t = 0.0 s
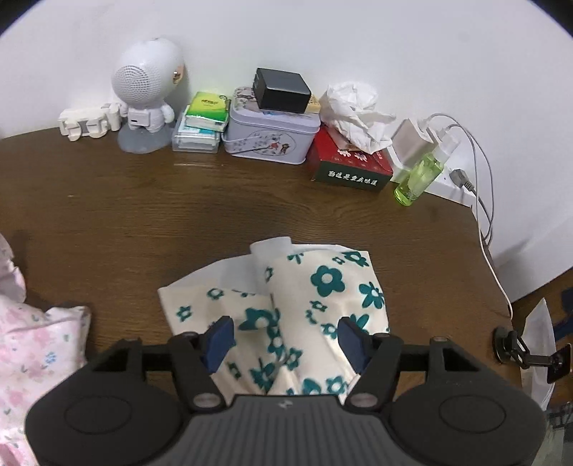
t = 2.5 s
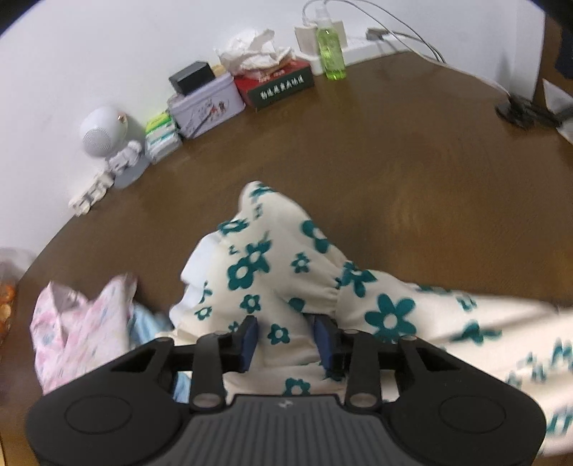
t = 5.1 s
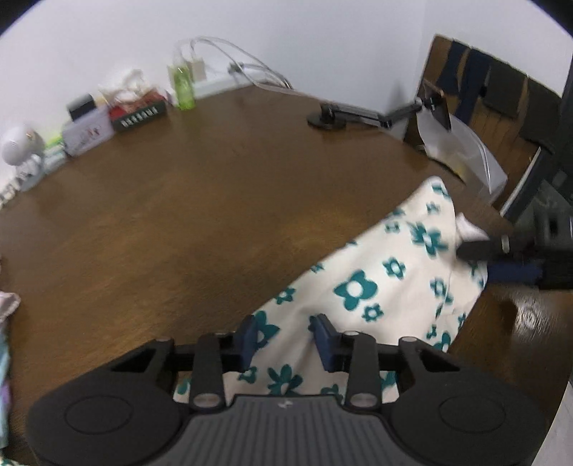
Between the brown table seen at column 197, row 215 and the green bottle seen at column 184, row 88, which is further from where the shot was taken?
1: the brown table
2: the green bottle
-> 2
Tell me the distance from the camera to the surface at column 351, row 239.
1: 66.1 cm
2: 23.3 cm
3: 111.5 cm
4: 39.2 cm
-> 2
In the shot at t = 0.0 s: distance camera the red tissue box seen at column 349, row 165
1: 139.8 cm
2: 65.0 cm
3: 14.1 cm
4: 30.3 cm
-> 4
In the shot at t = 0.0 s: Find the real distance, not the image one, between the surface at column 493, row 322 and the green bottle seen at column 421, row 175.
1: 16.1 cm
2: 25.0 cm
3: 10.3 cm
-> 2
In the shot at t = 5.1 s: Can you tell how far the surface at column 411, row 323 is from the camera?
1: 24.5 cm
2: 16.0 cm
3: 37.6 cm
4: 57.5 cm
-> 2
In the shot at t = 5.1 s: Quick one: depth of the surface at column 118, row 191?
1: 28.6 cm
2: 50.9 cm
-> 1
